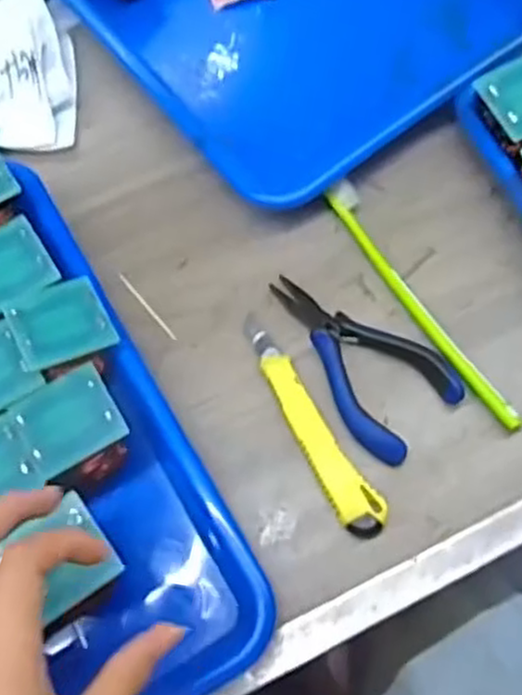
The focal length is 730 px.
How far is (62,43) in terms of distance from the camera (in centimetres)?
52.4

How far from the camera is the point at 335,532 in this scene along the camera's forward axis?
378 millimetres

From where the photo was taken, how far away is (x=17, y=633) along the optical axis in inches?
9.94

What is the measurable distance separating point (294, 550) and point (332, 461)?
51 millimetres

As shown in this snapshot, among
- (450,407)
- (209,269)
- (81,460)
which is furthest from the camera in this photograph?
(209,269)

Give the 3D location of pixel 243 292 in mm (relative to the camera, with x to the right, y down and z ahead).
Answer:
(-9, -33, 441)

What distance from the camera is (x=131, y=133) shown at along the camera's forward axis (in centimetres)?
50.7

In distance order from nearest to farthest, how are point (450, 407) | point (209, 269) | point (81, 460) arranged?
point (81, 460) → point (450, 407) → point (209, 269)

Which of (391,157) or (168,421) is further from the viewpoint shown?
(391,157)

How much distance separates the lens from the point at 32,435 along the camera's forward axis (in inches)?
14.38

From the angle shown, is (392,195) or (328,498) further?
(392,195)

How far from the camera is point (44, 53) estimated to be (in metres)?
0.500

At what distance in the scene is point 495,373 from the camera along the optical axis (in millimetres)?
407

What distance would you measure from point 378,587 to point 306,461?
75 mm

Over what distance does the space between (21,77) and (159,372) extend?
22.9cm

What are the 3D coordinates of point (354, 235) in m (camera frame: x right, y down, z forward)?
(0.059, -0.068, 0.446)

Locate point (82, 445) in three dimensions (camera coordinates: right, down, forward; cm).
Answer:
(-8.6, 4.8, 36.2)

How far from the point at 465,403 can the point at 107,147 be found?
29.3cm

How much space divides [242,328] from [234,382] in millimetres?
35

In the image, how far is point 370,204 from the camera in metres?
0.454

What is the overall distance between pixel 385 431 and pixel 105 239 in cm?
21.4

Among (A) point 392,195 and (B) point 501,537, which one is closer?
(B) point 501,537

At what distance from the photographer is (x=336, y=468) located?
15.17 inches
